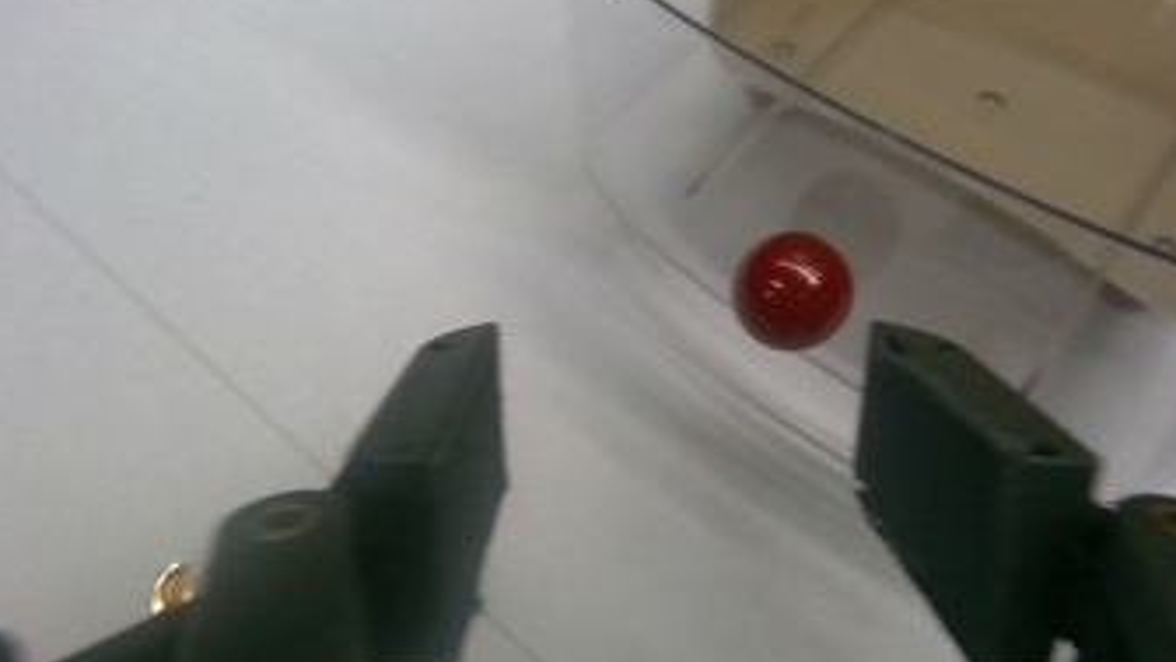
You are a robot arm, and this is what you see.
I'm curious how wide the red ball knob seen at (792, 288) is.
1.5cm

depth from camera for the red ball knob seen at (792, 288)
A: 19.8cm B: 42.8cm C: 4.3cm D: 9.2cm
D

